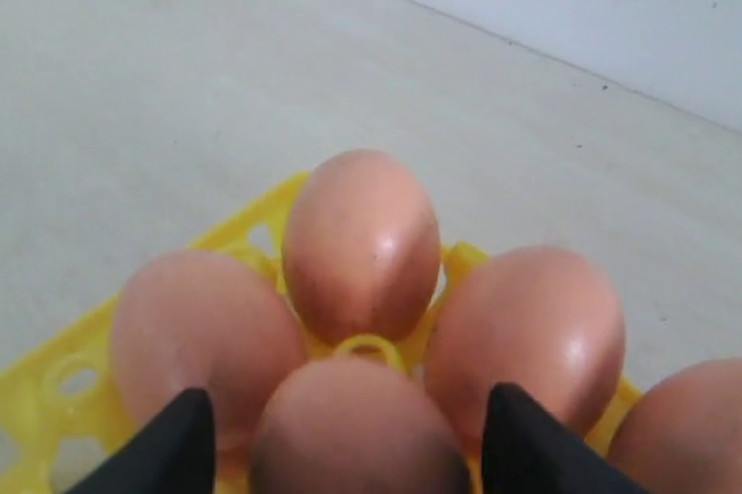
### Does a push to the right in the image carry the outer egg @ [201, 323] away from or toward the brown egg @ [360, 243]?
(A) away from
(B) toward
B

### To set a cup at the far right of the pair in the image, next to which object should it go, the outer egg @ [201, 323] or the brown egg @ [360, 243]?
(A) the outer egg
(B) the brown egg
B

### If the tray @ [24, 436] slid sideways at a constant speed, which way, left or right, would get it out of the photo later?
(A) right
(B) left
A

